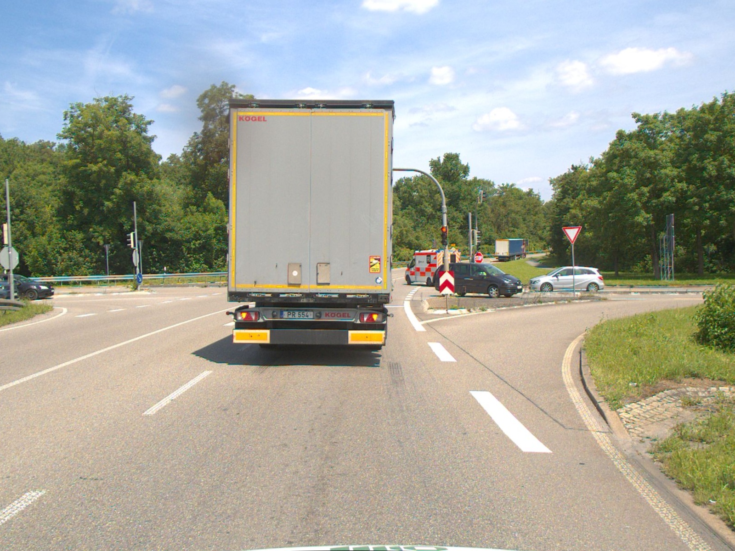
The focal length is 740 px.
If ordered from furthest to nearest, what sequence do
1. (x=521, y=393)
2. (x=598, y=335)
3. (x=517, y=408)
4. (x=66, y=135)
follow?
(x=66, y=135) > (x=598, y=335) > (x=521, y=393) > (x=517, y=408)

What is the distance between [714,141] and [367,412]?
5429cm

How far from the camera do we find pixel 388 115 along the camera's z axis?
1142 cm

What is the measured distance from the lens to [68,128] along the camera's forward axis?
58425 millimetres

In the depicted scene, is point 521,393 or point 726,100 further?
point 726,100

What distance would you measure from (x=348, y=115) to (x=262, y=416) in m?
5.33

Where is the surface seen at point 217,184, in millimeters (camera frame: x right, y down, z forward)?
(-14556, -8411, 71384)

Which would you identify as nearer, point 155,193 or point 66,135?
point 66,135

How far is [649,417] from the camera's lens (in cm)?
774

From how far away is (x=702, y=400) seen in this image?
28.6ft

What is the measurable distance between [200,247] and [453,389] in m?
59.4

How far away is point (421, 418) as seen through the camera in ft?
25.3

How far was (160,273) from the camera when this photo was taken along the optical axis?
63.3 meters

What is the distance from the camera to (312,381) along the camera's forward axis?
1004 centimetres

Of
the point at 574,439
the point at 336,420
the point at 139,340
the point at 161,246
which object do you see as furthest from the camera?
the point at 161,246

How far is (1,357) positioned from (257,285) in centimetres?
472

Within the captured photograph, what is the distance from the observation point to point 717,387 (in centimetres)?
895

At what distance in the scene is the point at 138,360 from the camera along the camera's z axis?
12.2m

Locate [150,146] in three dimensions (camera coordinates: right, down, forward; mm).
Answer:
(-18562, -10577, 63122)

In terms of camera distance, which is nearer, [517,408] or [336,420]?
[336,420]

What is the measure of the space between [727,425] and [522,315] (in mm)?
16636

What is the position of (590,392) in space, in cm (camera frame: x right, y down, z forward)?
(277, 139, 930)

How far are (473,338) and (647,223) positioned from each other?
46213mm
